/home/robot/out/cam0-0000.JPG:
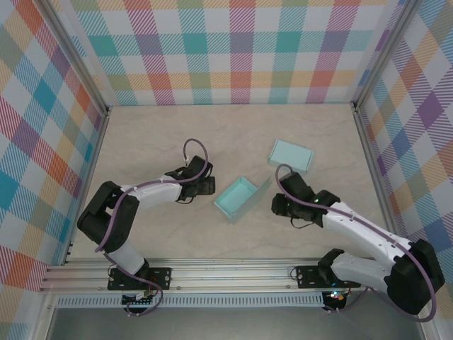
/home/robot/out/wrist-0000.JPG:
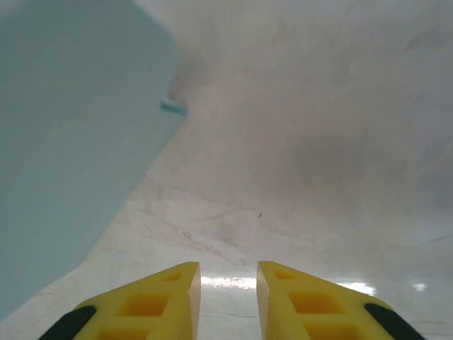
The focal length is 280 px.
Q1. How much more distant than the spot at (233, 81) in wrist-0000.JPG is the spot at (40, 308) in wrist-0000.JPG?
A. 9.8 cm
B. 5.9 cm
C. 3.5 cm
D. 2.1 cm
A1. B.

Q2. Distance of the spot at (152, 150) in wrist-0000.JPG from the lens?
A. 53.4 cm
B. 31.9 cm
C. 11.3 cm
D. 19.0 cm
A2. D.

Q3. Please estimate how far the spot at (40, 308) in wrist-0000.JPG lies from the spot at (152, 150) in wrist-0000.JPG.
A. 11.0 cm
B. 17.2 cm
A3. B.

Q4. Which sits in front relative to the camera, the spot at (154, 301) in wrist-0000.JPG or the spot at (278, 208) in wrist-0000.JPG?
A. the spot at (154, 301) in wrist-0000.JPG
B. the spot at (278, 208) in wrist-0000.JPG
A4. A.

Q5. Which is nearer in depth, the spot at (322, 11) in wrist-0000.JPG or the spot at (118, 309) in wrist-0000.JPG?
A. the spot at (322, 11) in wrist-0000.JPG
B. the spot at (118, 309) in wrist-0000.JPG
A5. B.

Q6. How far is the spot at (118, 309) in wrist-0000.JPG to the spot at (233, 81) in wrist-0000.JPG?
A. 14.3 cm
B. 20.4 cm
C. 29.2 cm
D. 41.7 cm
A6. A.

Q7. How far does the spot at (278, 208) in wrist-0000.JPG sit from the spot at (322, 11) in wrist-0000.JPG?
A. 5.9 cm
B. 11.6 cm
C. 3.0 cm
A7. B.

